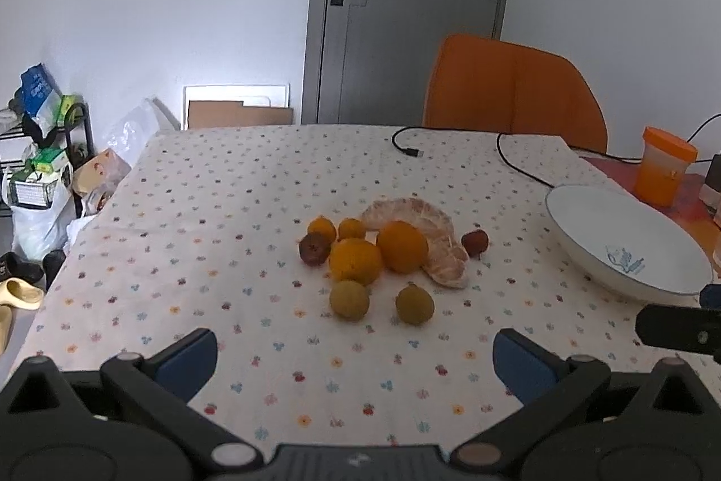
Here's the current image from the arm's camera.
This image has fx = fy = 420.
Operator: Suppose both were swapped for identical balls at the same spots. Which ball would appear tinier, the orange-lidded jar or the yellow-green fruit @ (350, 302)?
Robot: The orange-lidded jar
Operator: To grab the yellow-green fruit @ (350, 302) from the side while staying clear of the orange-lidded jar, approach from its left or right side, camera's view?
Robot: Left
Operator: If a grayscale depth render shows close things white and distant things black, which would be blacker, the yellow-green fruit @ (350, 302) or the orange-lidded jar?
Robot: The orange-lidded jar
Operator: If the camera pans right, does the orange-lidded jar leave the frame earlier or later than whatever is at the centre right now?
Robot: Later
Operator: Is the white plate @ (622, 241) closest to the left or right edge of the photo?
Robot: Right
